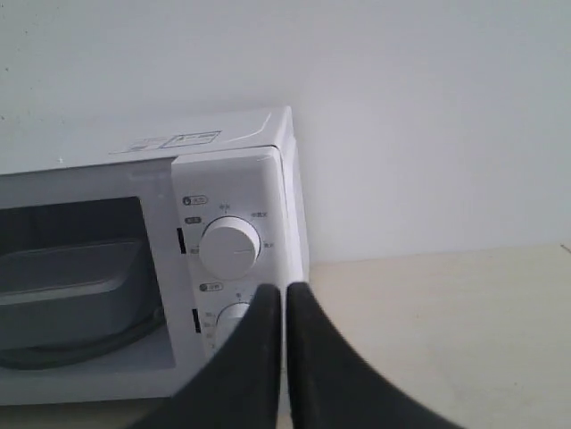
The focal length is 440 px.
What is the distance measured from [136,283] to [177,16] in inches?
13.99

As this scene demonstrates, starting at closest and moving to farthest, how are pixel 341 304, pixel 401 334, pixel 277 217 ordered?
pixel 277 217, pixel 401 334, pixel 341 304

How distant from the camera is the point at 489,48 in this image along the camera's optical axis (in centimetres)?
58.8

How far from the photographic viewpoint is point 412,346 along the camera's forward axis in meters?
0.500

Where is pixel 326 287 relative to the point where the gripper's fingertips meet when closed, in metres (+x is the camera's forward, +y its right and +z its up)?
(0.529, 0.063, -0.103)

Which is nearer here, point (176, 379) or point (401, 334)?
point (176, 379)

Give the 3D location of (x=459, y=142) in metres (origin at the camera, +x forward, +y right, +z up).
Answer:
(0.636, 0.252, 0.077)

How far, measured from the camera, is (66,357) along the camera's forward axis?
43.1cm

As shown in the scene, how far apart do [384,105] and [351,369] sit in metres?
0.584

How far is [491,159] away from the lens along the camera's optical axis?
64.3cm

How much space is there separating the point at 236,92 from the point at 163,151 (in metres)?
0.282

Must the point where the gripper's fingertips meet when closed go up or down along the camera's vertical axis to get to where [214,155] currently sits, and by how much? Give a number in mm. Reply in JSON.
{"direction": "up", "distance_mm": 62}

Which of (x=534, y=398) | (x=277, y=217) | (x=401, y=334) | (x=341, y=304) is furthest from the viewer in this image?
(x=341, y=304)

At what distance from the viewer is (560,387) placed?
0.417 metres

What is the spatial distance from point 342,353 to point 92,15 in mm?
647

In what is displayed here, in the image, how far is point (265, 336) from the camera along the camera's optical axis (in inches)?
3.42

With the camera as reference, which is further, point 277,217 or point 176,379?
point 176,379

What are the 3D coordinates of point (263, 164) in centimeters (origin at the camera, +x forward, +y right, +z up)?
(32.4, -1.5, 2.3)

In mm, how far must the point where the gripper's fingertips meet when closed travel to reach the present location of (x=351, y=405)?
57

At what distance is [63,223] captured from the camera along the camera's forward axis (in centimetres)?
56.1

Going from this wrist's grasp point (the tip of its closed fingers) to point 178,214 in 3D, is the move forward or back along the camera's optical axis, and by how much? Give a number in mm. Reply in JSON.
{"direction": "forward", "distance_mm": 219}

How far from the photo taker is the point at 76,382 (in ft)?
1.396

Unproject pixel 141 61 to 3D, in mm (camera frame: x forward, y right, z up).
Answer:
(619, -199, 188)

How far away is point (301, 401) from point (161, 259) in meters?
0.325

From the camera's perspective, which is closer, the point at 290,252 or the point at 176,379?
the point at 290,252

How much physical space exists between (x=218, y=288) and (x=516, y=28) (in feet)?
1.676

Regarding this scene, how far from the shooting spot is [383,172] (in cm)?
65.8
